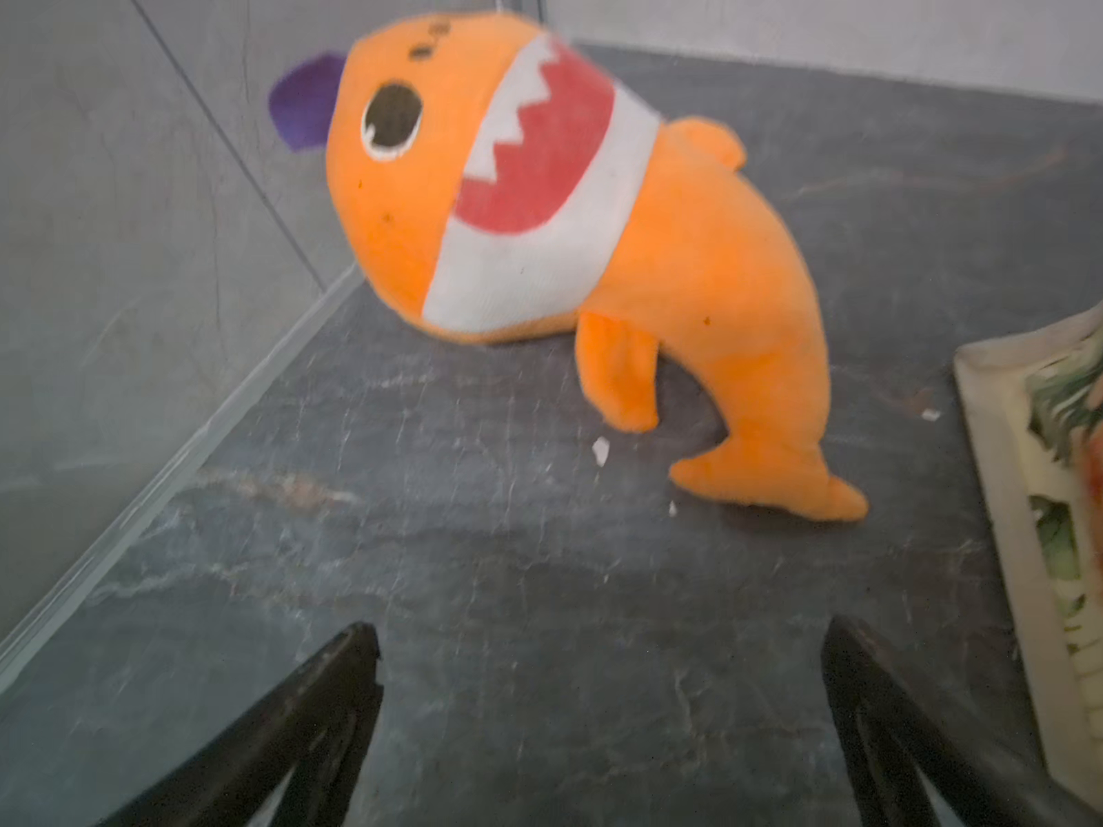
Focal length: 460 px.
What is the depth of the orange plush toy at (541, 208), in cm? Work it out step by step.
Physical size ≈ 20.9 cm
Opposite edges: (303, 64), (829, 383)
Apparent size = √((829 - 303)² + (383 - 64)²) = 615 px
Distance from the camera = focal length × physical size / apparent size = 460 × 20.9 / 615 = 15.6 cm
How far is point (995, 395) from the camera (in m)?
0.18
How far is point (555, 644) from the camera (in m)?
0.14
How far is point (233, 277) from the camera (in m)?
0.24
